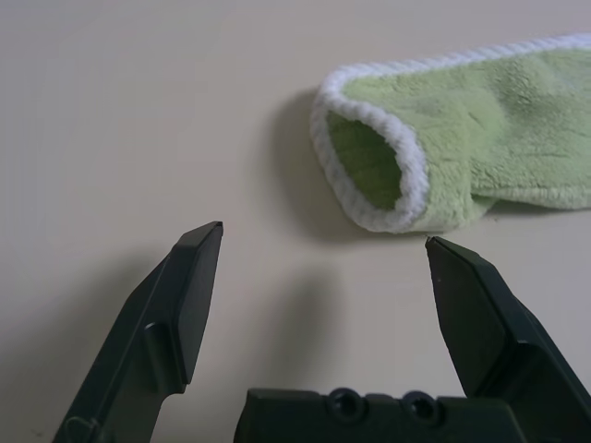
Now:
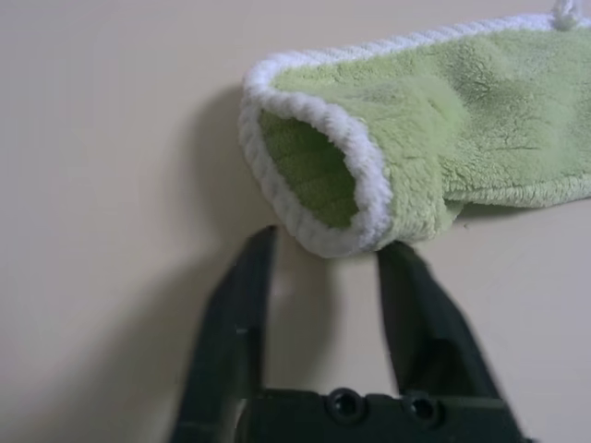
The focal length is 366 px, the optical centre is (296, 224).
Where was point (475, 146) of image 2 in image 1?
[507, 151]
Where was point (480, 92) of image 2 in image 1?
[522, 105]
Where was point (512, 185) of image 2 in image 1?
[537, 186]
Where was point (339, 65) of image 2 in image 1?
[398, 77]
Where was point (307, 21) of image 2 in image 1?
[375, 37]
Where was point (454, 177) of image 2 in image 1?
[483, 176]
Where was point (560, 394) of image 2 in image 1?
hidden
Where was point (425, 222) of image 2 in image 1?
[454, 211]
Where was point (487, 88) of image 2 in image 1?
[529, 101]
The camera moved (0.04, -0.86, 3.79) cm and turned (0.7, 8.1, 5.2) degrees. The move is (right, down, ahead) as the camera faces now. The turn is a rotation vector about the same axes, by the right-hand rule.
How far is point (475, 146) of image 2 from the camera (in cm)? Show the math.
In image 1: (507, 151)
Lens distortion: small
Corrected for the turn = (507, 151) rotated by (-0.7, -8.1, -5.2) degrees = (436, 145)
Disparity in x = 436 − 475 = -39 px
Pixels from centre = 436 − 296 = 140 px
Depth = (focal length × move right − pixels from centre × move ahead) / disparity = (366 × 0.04 − 140 × 3.79) / (-39) = (14.64 − 530.6) / (-39) = -515.96 / (-39) = 13.2 cm
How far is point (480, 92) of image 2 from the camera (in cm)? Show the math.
In image 1: (522, 105)
Lens distortion: small
Corrected for the turn = (522, 105) rotated by (-0.7, -8.1, -5.2) degrees = (445, 102)
Disparity in x = 445 − 480 = -35 px
Pixels from centre = 445 − 296 = 149 px
Depth = (focal length × move right − pixels from centre × move ahead) / disparity = (366 × 0.04 − 149 × 3.79) / (-35) = (14.64 − 564.71) / (-35) = -550.07 / (-35) = 15.7 cm
